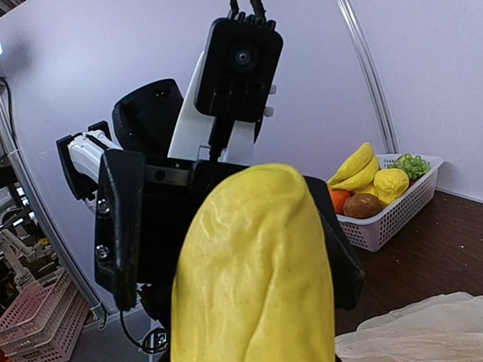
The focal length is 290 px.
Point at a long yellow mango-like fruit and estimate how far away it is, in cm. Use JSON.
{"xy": [252, 340], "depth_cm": 6.0}
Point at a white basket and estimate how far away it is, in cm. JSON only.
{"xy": [368, 234], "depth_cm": 54.0}
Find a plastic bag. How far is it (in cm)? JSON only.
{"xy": [457, 329], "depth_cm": 19.0}
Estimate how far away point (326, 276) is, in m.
0.072
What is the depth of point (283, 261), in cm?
6.7
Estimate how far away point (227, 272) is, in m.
0.068
